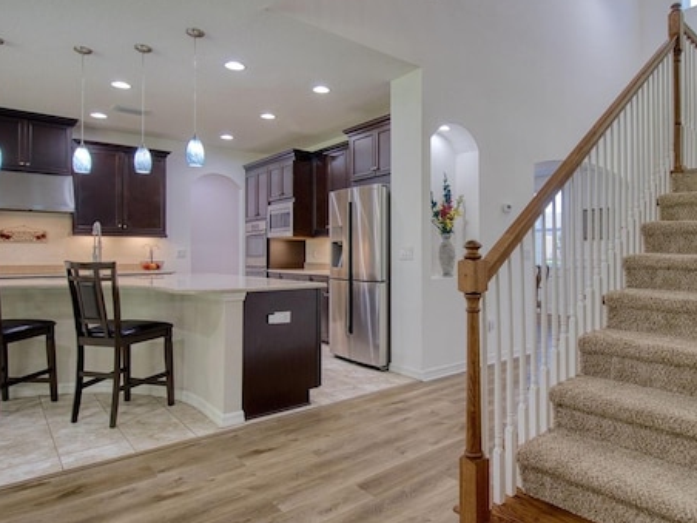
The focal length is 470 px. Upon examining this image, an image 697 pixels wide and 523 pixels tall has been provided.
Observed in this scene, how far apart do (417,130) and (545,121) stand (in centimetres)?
209

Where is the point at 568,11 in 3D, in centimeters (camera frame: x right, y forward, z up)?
(285, 580, 323)

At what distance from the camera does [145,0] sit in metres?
3.36

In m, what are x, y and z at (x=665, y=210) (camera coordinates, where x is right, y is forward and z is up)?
(2.05, 2.82, 0.33)

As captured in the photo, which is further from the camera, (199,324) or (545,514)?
(199,324)

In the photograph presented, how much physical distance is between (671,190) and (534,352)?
2034 millimetres

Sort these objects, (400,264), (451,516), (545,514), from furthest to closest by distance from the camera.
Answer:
(400,264) → (451,516) → (545,514)

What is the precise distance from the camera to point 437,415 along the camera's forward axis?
336cm

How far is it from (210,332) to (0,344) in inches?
54.7

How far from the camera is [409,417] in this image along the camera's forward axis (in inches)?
132

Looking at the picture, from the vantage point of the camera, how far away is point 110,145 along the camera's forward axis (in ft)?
21.8

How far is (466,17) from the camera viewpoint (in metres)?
4.68

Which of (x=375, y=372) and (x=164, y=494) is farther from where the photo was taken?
(x=375, y=372)

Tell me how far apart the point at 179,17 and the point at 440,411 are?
3449 millimetres

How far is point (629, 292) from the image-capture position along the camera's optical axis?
229 centimetres

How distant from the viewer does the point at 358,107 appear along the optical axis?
5609 mm

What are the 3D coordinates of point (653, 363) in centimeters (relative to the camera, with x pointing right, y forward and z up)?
(134, 194, -45)

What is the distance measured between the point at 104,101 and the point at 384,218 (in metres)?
3.51

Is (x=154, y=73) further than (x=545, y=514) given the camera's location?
Yes

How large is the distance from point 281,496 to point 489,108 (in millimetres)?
4165

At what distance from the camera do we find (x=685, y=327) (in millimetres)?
2049

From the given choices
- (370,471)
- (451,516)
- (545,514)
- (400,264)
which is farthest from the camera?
(400,264)

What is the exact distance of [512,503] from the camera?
71.2 inches
